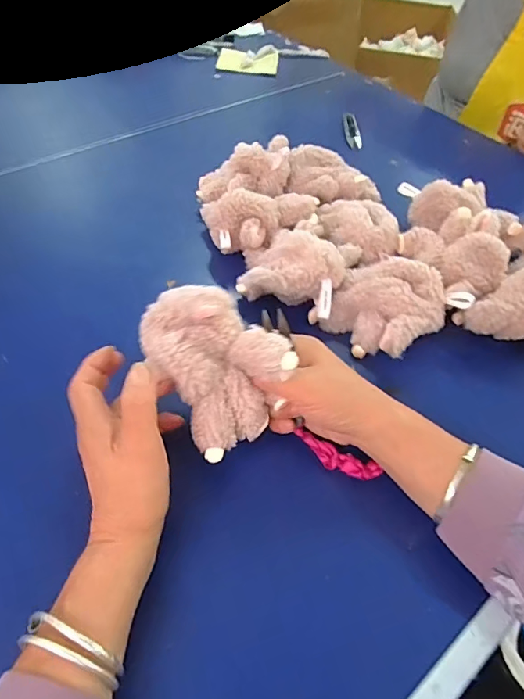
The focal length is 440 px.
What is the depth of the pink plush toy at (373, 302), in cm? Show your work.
Edge pixels: (316, 319), (445, 319)
Real size ≈ 13.2 cm
Apparent size = 445 − 316 = 129 px
Depth = focal length × real size / apparent size = 440 × 13.2 / 129 = 45.0 cm
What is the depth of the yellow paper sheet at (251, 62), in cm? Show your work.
Edge pixels: (216, 61), (278, 63)
Real size ≈ 12.7 cm
Apparent size = √((278 − 216)² + (63 − 61)²) = 62 px
Depth = focal length × real size / apparent size = 440 × 12.7 / 62 = 90.1 cm
